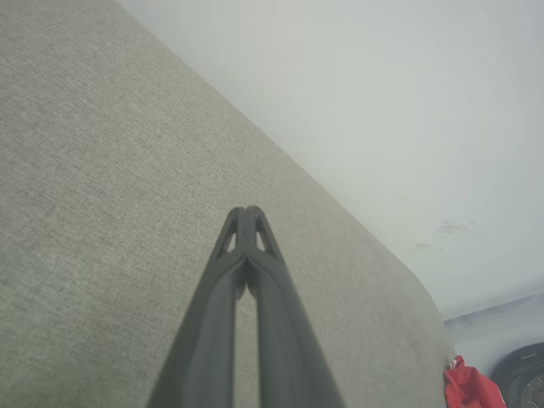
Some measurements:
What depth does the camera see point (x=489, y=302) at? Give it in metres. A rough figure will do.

Its depth is about 1.03 metres.

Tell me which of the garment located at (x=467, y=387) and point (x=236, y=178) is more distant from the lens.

The garment located at (x=467, y=387) is further away.

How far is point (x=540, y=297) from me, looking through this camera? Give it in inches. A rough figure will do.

It's 39 inches away.

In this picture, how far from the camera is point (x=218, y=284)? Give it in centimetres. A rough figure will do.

7 centimetres or so.

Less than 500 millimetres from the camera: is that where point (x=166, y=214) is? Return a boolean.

True

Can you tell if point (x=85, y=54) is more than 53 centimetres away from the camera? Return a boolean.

False

